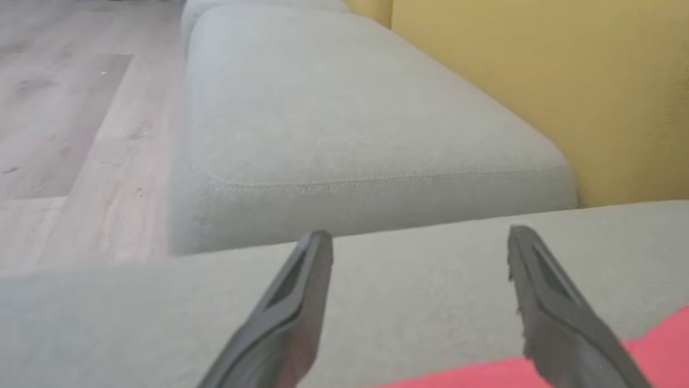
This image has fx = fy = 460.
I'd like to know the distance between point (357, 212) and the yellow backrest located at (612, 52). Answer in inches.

Roughly 17.9in.

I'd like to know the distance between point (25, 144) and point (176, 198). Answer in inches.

Roughly 39.4in.

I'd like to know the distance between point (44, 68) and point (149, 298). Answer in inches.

Roughly 77.5in.

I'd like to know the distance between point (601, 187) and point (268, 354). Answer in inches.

Roughly 28.3in.

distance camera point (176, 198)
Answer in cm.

Roughly 58.5cm.

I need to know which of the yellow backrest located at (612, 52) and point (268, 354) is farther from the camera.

The yellow backrest located at (612, 52).

